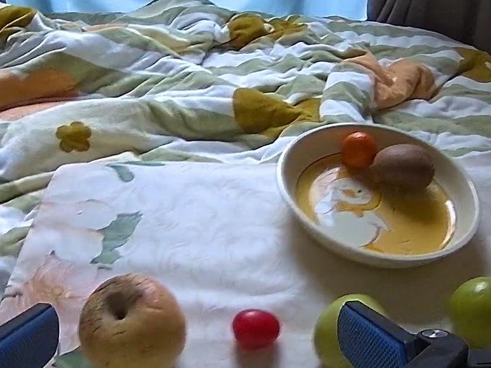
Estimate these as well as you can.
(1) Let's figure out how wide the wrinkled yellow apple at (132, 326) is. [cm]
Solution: 7.0 centimetres.
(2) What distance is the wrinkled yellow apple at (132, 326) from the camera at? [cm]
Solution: 27.3 centimetres.
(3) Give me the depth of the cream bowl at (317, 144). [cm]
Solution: 47.1 centimetres.
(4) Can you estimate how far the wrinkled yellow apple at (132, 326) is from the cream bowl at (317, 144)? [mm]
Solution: 288 millimetres.
